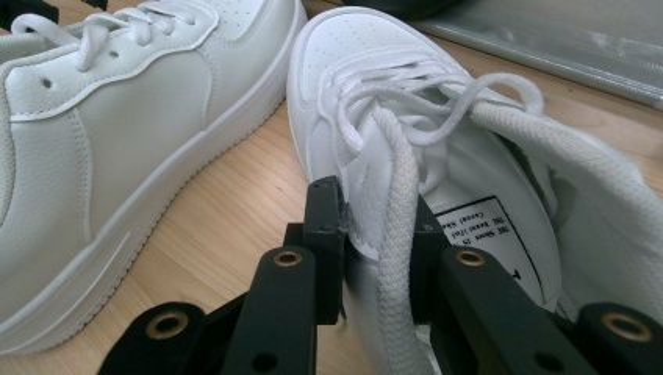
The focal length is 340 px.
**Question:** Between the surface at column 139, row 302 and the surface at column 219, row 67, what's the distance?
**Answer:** 13.6 centimetres

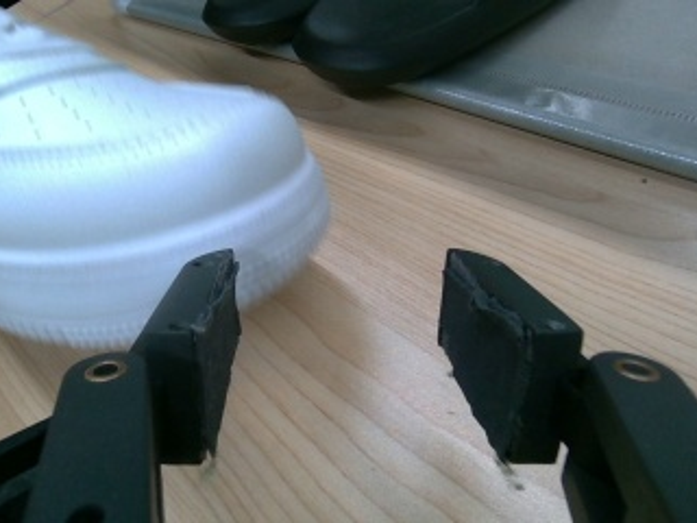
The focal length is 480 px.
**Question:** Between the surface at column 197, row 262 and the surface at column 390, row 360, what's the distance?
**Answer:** 9.3 centimetres

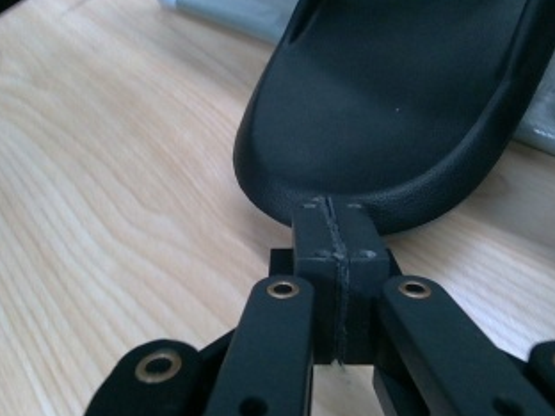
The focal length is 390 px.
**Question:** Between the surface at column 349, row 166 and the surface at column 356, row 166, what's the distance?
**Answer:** 0.2 centimetres

